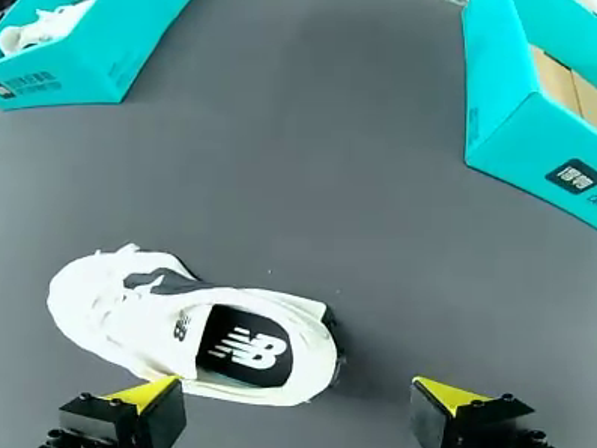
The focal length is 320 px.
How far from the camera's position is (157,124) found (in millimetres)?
339

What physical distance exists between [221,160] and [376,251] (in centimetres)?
18.2

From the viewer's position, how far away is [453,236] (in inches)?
11.40

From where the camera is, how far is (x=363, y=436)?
246mm

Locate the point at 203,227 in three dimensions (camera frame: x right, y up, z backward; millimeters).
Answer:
(-93, -2, -304)

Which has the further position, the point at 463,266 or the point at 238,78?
the point at 238,78

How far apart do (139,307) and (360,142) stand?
0.258m

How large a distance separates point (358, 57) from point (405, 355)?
0.340 meters

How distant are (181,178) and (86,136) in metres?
0.179

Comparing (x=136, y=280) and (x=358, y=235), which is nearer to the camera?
(x=136, y=280)

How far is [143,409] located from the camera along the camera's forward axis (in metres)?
0.076

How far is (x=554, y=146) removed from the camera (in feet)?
0.693

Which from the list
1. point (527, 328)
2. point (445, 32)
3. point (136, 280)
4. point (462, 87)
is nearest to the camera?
point (136, 280)

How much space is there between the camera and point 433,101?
0.330m

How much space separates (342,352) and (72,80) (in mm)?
456

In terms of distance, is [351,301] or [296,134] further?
[296,134]

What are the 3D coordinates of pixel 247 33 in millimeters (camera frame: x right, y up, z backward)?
(-67, 260, -369)

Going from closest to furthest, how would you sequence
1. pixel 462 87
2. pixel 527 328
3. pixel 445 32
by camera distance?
pixel 527 328
pixel 462 87
pixel 445 32

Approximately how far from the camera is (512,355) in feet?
0.838

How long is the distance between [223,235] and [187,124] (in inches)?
5.62

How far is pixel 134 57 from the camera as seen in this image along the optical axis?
0.344 meters

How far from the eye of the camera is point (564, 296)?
0.873 feet

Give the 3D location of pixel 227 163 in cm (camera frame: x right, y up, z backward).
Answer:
(-7.3, 6.4, -31.9)
